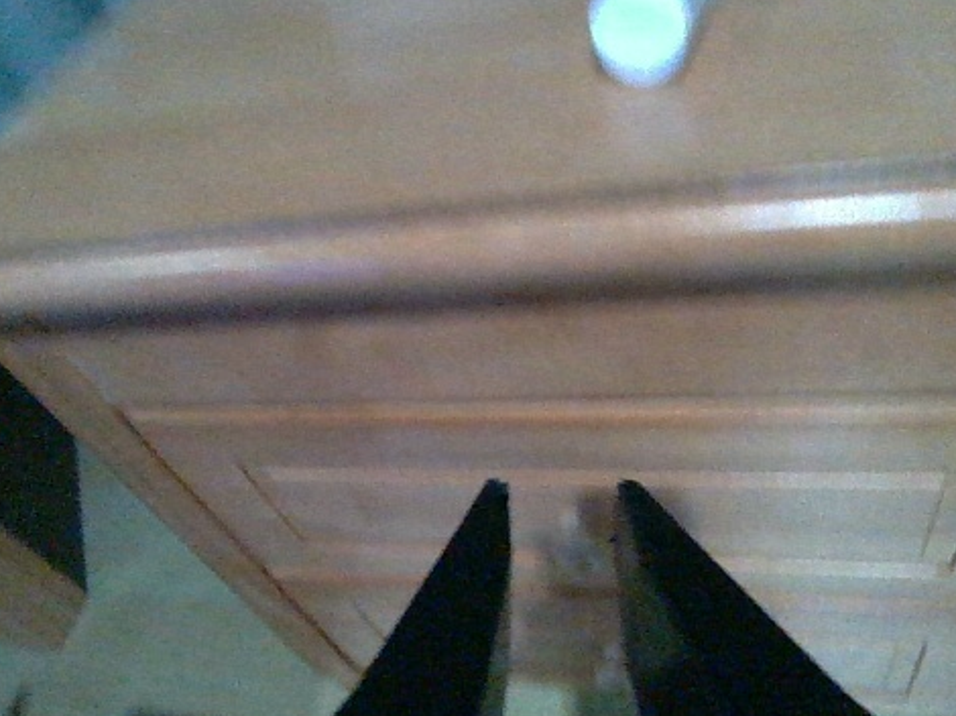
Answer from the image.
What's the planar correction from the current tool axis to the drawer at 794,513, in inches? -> 4.1 right, then 5.4 down
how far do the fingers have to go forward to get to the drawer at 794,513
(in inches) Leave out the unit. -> 5.8
